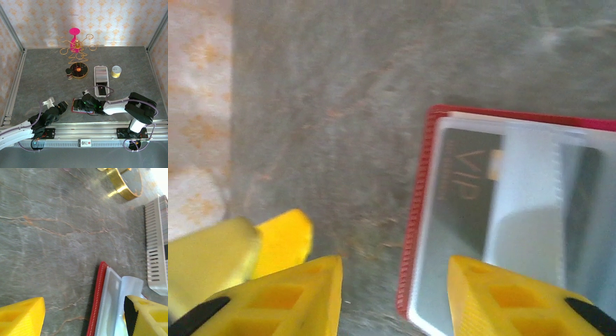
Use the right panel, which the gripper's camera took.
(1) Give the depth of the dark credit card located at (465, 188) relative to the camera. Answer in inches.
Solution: around 4 inches
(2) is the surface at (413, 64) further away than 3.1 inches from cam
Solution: yes
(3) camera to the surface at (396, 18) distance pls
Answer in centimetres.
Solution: around 15 centimetres
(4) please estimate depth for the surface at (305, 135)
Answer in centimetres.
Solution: around 23 centimetres
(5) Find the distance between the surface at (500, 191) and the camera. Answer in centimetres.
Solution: around 9 centimetres
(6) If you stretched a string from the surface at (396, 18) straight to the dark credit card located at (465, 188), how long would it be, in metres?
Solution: around 0.10 metres
